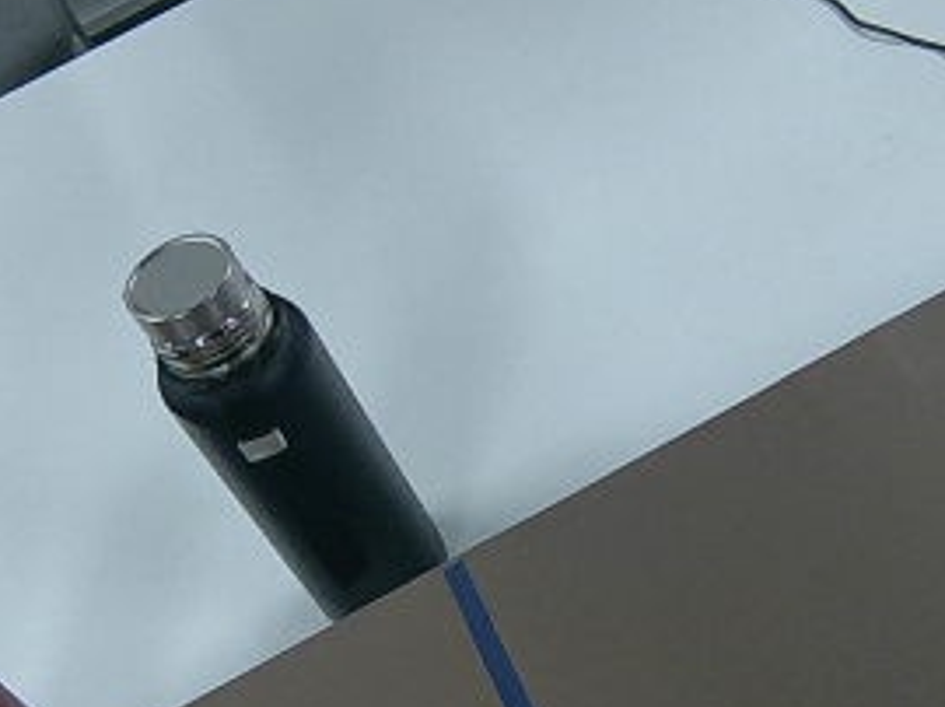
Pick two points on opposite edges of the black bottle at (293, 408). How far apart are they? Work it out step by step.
Physical span: about 6.7 cm
Edge pixels: (210, 464), (341, 377)
Apparent span = sqrt((341 - 210)^2 + (464 - 377)^2) = 157 px
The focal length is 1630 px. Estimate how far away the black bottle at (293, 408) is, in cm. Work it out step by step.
Distance from the camera = focal length * physical span / apparent span = 1630 * 6.7 / 157 = 69.6 cm
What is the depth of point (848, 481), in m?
0.666
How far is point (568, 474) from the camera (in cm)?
84.3
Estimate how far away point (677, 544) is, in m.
0.670
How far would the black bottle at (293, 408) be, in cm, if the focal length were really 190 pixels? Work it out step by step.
Distance from the camera = focal length * physical span / apparent span = 190 * 6.7 / 157 = 8.1 cm
